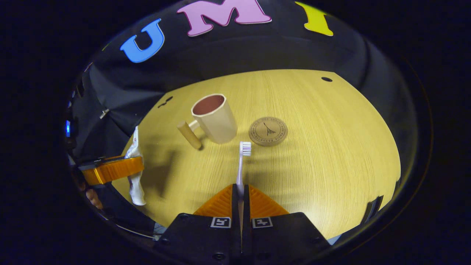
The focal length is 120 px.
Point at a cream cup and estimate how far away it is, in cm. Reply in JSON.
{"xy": [214, 117], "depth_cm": 21.7}
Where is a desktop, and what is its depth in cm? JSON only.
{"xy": [331, 147], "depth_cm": 19.1}
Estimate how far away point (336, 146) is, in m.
0.187
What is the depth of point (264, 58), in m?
0.437
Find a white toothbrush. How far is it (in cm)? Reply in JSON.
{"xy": [244, 148], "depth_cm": 16.9}
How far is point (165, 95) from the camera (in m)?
0.657
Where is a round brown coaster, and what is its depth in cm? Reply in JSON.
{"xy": [268, 131], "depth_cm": 26.7}
